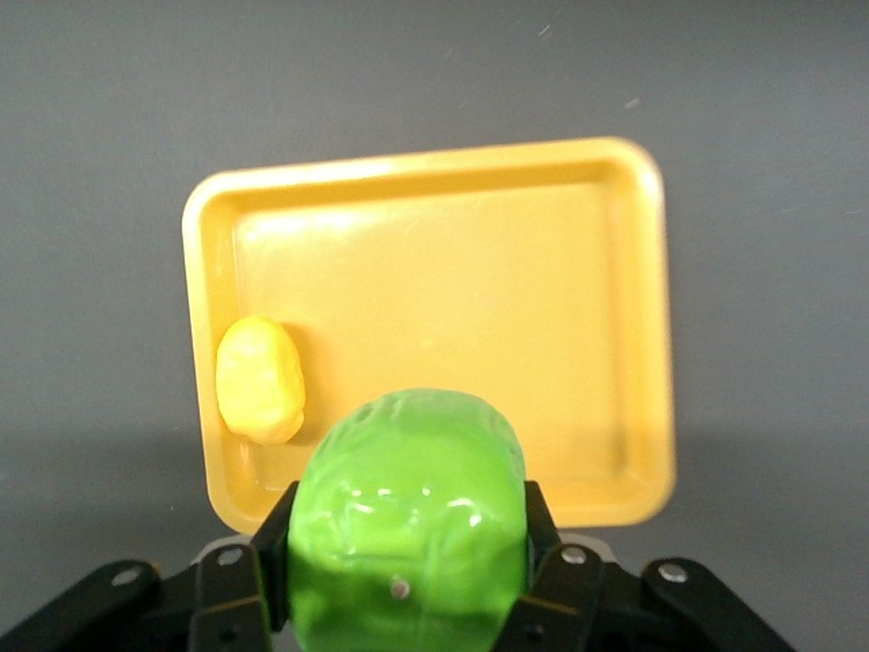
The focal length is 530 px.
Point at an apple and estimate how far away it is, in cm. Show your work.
Position in the image: (409, 523)
Opposite edges: (289, 520), (526, 520)
Apparent span = 526 − 289 = 237 px
Actual span ≈ 6.1 cm
Depth = focal length × actual span ÷ apparent span = 530 × 6.1 ÷ 237 = 13.6 cm
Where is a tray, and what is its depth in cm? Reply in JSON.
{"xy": [599, 272], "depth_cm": 38.2}
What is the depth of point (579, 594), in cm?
10.0
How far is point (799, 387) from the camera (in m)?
0.377
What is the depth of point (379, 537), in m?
0.126
